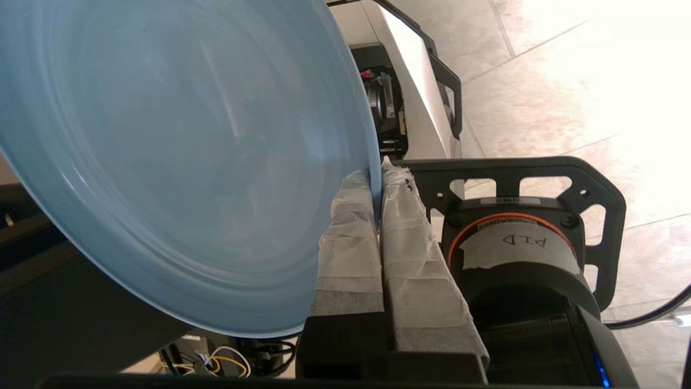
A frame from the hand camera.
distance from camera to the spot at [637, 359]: 1.328 m.
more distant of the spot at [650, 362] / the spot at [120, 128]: The spot at [650, 362].
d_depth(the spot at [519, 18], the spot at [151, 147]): 0.698 m.
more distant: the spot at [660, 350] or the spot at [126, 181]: The spot at [660, 350].
